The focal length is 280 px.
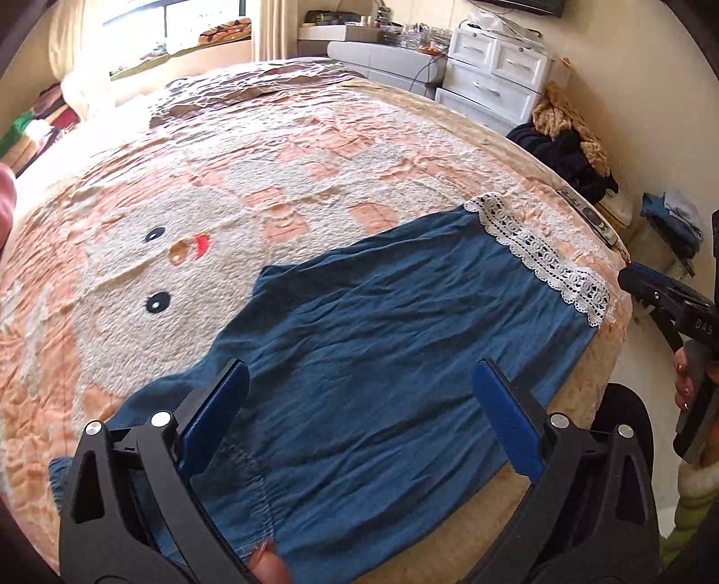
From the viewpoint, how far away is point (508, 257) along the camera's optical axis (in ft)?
0.84

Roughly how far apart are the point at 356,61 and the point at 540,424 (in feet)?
7.22

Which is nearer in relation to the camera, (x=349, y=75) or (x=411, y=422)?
(x=411, y=422)

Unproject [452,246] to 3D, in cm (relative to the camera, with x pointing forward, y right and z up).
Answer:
(25.8, 9.1, 3.9)

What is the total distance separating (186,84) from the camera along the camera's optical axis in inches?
32.75

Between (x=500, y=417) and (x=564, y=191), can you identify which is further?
(x=564, y=191)

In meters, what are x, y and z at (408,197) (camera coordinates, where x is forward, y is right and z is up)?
(0.326, 0.061, 0.109)

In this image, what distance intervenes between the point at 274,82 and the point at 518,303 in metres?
0.86

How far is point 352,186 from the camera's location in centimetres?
33.2

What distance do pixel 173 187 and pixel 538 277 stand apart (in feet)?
1.60

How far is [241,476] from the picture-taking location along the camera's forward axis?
126 millimetres

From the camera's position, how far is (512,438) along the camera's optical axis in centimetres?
7.2

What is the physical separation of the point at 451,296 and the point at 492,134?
507 millimetres

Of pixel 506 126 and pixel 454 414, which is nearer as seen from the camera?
pixel 454 414

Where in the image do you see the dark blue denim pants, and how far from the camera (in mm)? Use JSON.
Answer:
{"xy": [382, 360], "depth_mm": 189}

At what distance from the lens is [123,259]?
0.24 meters

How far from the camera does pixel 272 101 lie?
22.20 inches

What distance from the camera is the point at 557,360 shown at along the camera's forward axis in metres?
0.19
